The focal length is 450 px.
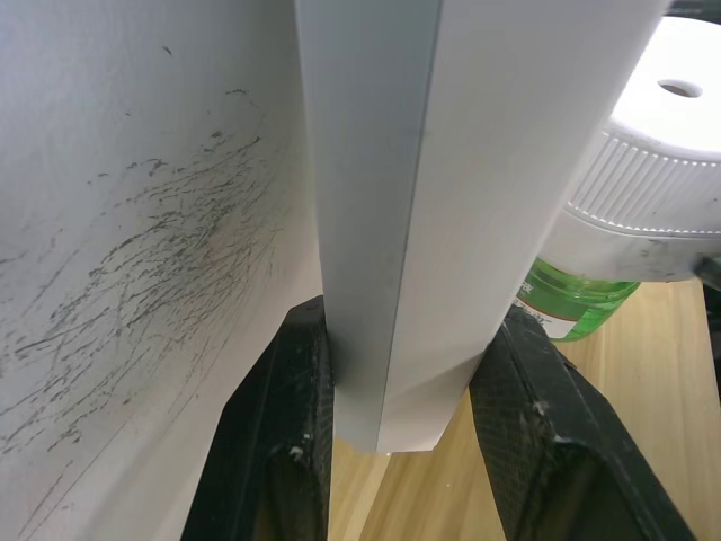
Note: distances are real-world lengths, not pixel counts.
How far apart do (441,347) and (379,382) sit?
0.014 metres

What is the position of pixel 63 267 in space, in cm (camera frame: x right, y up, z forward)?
(-4.3, 0.1, 6.4)

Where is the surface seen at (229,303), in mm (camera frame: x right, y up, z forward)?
(-33, -8, 112)

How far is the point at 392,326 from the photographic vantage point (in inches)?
2.61

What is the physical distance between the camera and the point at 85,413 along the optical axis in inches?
3.29

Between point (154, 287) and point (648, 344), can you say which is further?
point (648, 344)

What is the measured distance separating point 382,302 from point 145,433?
0.078 meters

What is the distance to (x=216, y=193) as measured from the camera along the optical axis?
0.087 meters

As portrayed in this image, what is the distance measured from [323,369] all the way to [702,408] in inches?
15.35

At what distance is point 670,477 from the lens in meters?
0.297

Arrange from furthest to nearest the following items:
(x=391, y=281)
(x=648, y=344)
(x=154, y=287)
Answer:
(x=648, y=344), (x=154, y=287), (x=391, y=281)

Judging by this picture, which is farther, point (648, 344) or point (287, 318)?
point (648, 344)

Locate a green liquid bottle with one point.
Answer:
(576, 304)

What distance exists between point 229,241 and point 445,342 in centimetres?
5.5

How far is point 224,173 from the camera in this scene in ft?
0.283

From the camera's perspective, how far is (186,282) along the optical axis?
0.301 feet

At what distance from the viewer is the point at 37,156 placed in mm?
57

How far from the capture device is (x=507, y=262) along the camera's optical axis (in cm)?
5.9
